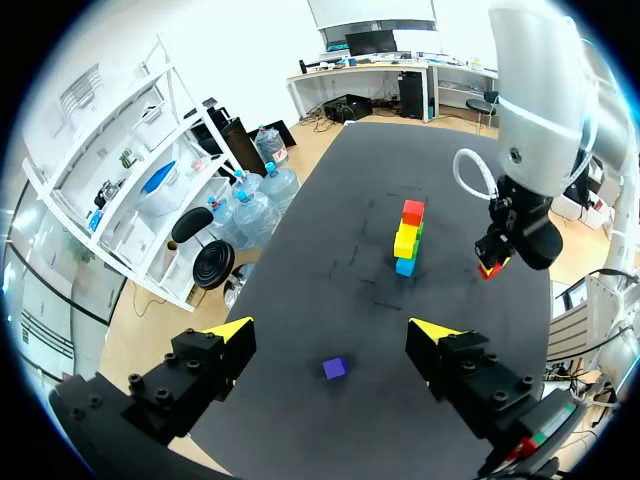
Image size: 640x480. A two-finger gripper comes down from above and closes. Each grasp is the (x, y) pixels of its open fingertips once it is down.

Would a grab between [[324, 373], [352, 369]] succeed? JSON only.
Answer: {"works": true}

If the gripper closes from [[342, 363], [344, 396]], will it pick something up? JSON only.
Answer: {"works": false, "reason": "finger_hits_object"}

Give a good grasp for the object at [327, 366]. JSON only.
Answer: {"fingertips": [[322, 371], [352, 364]]}

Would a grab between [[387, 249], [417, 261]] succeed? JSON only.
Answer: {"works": true}

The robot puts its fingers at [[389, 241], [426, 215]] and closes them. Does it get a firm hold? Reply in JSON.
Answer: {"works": true}

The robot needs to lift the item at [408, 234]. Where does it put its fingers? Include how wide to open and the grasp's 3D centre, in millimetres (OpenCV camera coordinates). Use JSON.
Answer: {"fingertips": [[396, 224], [423, 228]], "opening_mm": 47, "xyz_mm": [133, -29, 329]}

